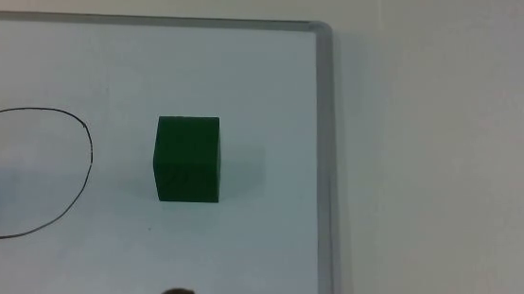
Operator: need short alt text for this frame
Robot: Block on a framed whiteboard-like surface
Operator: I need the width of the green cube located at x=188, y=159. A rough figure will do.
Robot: That'd be about 49 mm.
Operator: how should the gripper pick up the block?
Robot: Come straight down and close on two opposite flat sides.
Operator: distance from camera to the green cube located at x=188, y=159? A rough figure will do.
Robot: Looks like 429 mm.
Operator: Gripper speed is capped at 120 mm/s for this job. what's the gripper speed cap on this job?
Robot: The gripper speed is capped at 120 mm/s.
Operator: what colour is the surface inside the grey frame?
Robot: White or very pale grey
